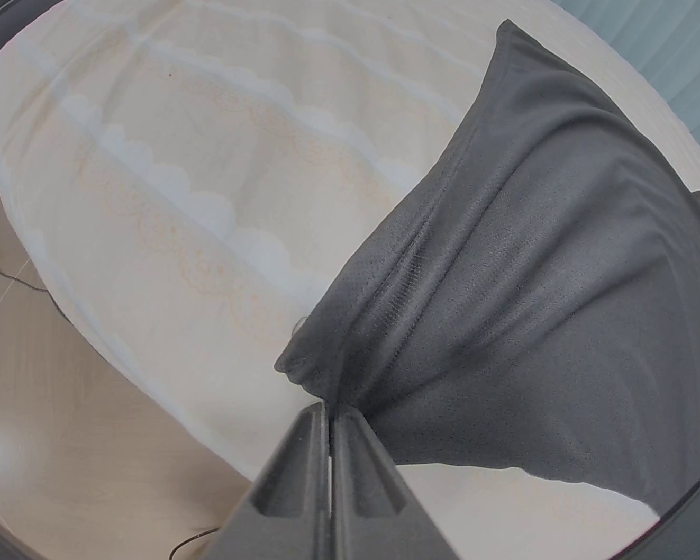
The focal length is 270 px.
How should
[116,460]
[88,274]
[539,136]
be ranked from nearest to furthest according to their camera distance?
[88,274] < [539,136] < [116,460]

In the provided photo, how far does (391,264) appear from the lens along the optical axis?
0.11 m

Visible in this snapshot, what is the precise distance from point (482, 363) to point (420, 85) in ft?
0.57

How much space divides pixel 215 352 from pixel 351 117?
0.13 metres

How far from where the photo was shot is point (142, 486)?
0.36 m

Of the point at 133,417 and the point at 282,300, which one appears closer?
the point at 282,300

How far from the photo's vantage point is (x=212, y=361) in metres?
0.09

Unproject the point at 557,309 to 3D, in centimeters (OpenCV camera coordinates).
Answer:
(10.2, 1.5, 11.8)

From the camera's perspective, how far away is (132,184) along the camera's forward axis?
10.0 cm

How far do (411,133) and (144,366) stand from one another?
0.17 meters

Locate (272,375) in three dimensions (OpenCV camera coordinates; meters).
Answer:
(-0.027, 0.035, 0.094)

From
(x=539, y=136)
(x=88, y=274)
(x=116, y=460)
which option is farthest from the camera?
(x=116, y=460)

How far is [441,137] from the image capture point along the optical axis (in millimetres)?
146

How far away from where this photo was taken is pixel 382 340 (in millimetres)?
105

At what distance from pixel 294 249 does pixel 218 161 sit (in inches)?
2.23

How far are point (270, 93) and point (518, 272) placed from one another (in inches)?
6.21

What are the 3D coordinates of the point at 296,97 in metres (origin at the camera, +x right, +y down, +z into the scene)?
(-0.028, -0.101, 0.132)

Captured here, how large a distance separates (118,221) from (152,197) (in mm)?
19

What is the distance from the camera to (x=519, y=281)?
0.12m

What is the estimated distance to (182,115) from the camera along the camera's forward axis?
115mm

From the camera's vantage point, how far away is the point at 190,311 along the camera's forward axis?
0.09m

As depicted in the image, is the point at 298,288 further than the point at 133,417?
No
